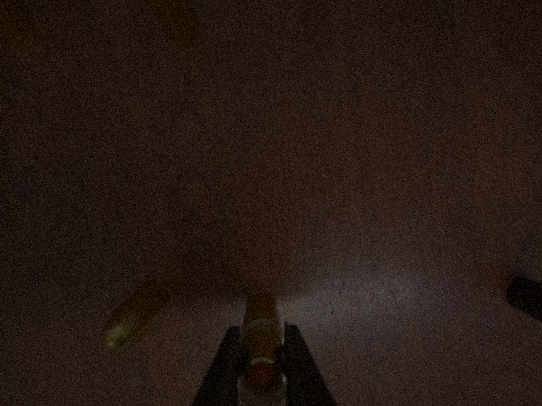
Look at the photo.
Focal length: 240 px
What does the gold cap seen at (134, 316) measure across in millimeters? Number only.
17

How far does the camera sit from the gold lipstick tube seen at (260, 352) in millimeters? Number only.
77

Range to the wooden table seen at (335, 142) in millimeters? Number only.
133

